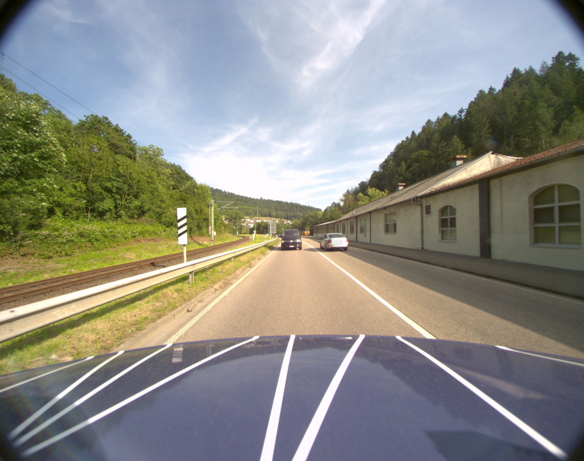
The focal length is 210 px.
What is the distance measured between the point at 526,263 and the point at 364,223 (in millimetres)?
18893

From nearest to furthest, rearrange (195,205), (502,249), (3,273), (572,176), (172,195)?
(572,176), (502,249), (3,273), (172,195), (195,205)

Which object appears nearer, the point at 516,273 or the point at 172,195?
the point at 516,273

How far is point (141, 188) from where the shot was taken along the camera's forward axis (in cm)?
3519

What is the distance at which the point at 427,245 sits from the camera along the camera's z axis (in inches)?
557

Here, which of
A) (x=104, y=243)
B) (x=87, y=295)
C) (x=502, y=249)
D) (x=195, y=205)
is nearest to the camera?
(x=87, y=295)

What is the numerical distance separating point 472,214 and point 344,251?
26.1ft

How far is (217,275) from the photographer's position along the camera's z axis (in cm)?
771

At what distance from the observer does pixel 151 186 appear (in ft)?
128

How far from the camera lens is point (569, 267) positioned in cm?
684

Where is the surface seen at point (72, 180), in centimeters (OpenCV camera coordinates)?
(-3286, -783, 3050)

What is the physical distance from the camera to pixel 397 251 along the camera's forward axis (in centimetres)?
1442

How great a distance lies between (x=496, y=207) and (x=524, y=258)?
2408mm

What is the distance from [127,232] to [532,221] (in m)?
31.4

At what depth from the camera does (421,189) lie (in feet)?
54.7

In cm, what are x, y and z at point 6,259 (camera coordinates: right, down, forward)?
(-1658, 155, 1185)

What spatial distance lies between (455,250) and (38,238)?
26.5 m

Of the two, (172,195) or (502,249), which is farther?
(172,195)

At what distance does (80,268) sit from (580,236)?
79.2ft

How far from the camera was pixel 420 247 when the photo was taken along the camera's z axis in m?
14.8

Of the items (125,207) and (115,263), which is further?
(125,207)

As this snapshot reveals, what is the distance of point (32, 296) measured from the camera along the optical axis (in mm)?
6296

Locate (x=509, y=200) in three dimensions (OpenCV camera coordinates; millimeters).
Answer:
(9166, -1349, 8707)
